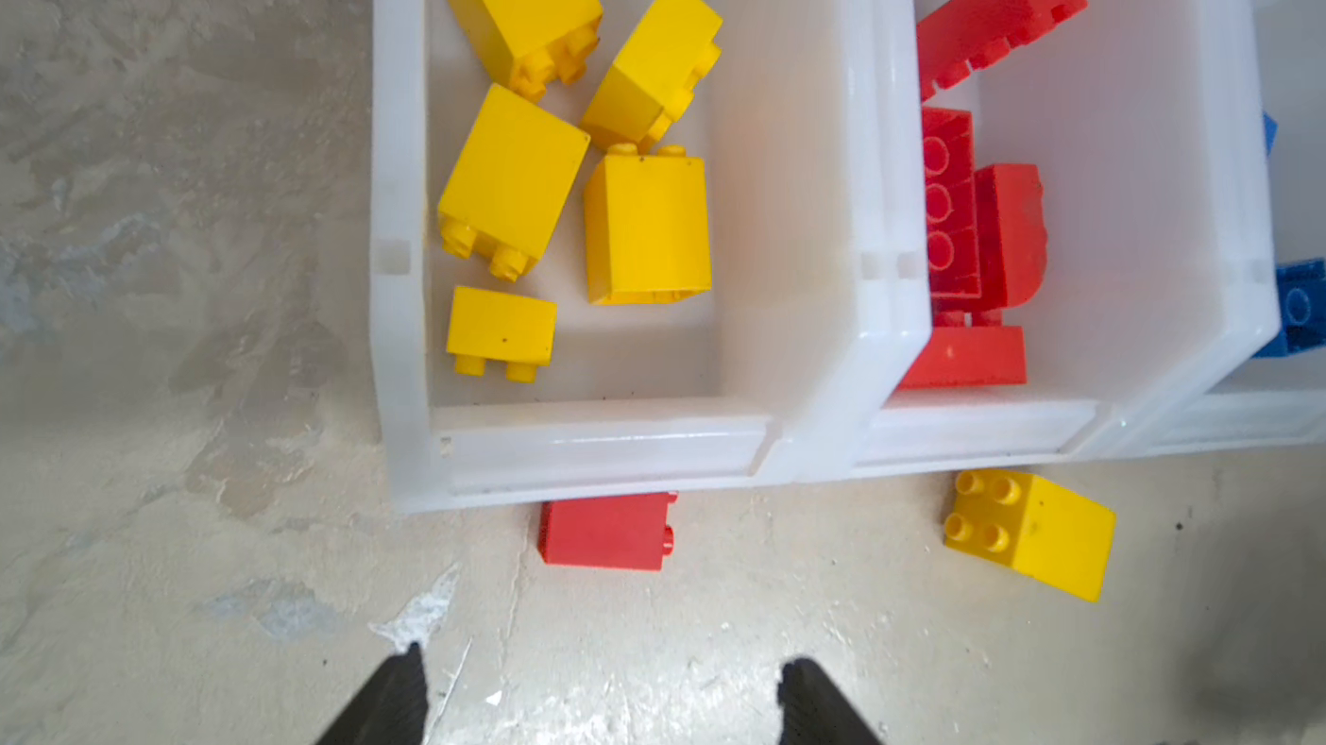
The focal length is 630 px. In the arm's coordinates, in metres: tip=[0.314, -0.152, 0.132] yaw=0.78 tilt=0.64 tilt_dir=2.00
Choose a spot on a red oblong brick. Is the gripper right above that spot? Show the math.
Red oblong brick: at (605, 534)
Where the gripper would land: (525, 553)
Offset right in the image: about 0.023 m
Offset up in the image: about 0.007 m
Image right, in the arm's axes = (cos(yaw), sin(yaw)) = (cos(0.78), sin(0.78)) = (0.711, 0.703)
Image up, in the arm's axes = (-sin(yaw), cos(yaw)) = (-0.703, 0.711)
Move = offset right * image right + offset up * image up = 0.023 * (0.711, 0.703) + 0.007 * (-0.703, 0.711) = (0.011, 0.021) m
Target = tip + move = (0.314, -0.152) + (0.011, 0.021) = (0.325, -0.131) m
Length of the move = sqrt(0.011^2 + 0.021^2) = 0.024 m
Lined up (within 0.02 m)? 0.024 >= 0.02, so no
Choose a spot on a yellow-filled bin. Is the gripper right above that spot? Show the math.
Yellow-filled bin: at (402, 81)
Where the gripper would land: (525, 553)
Offset right in the image: about -0.037 m
Offset up in the image: about 0.105 m
Image right, in the arm's axes = (cos(yaw), sin(yaw)) = (cos(0.78), sin(0.78)) = (0.711, 0.703)
Image up, in the arm's axes = (-sin(yaw), cos(yaw)) = (-0.703, 0.711)
Move = offset right * image right + offset up * image up = -0.037 * (0.711, 0.703) + 0.105 * (-0.703, 0.711) = (-0.100, 0.049) m
Target = tip + move = (0.314, -0.152) + (-0.100, 0.049) = (0.214, -0.103) m
Length of the move = sqrt((-0.100)^2 + 0.049^2) = 0.111 m
Lined up (within 0.02 m)? 0.111 >= 0.02, so no
